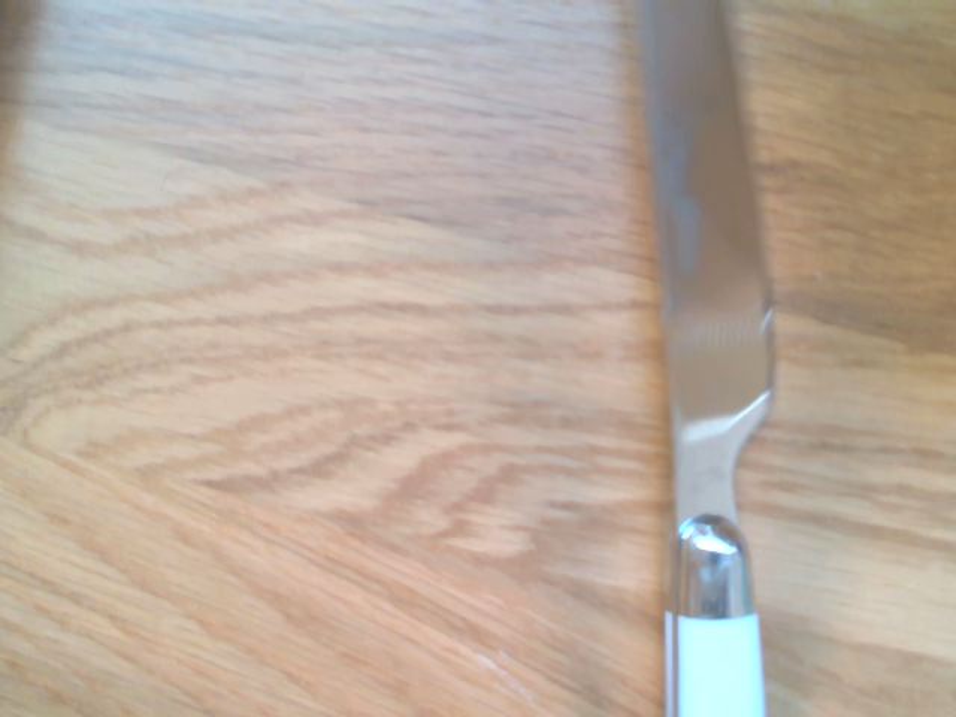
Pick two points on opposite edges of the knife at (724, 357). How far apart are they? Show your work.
Actual size ≈ 1.7 cm
Endpoints: (667, 359), (771, 356)
Size in pixels = sqrt((771 - 667)^2 + (359 - 356)^2) = 104 px
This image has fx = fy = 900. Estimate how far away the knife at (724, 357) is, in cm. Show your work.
Depth = focal length * actual size / size in pixels = 900 * 1.7 / 104 = 14.7 cm
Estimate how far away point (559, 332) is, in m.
0.147
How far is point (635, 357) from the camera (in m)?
0.148
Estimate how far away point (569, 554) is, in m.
0.147
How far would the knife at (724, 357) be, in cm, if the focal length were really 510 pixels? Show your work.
Depth = focal length * actual size / size in pixels = 510 * 1.7 / 104 = 8.3 cm
